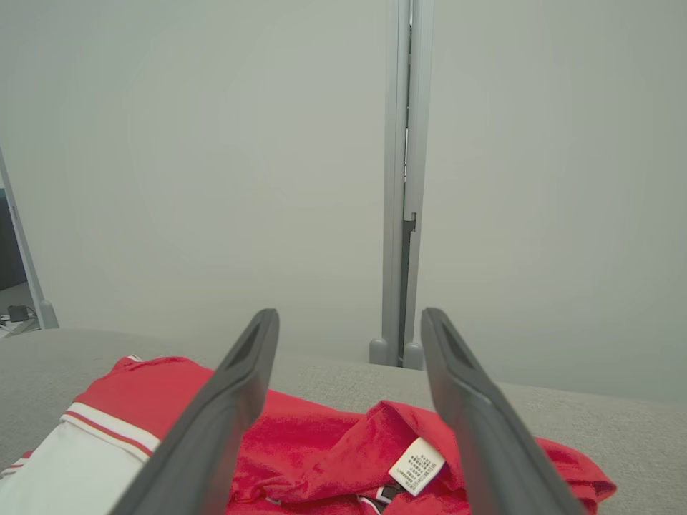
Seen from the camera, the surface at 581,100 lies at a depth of 53.6 cm.
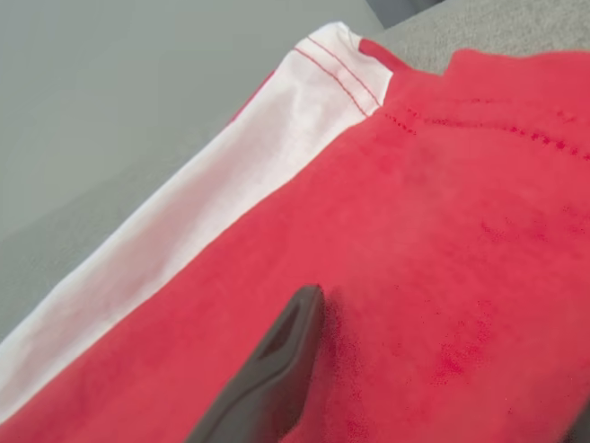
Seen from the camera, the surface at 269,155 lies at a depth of 17.2 cm.
